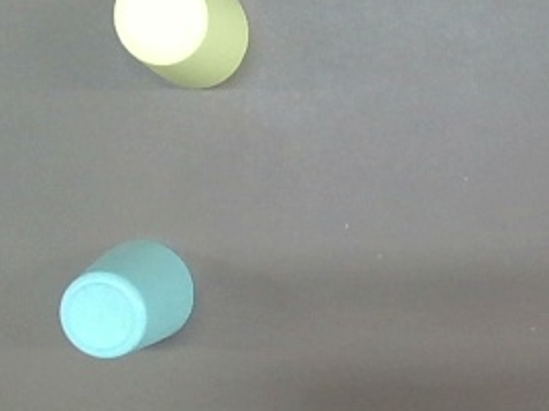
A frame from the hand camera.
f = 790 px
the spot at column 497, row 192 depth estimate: 546 mm.
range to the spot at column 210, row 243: 582 mm.
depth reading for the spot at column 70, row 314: 516 mm.
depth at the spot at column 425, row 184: 554 mm.
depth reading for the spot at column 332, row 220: 567 mm.
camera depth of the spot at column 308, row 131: 564 mm.
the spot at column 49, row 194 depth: 598 mm.
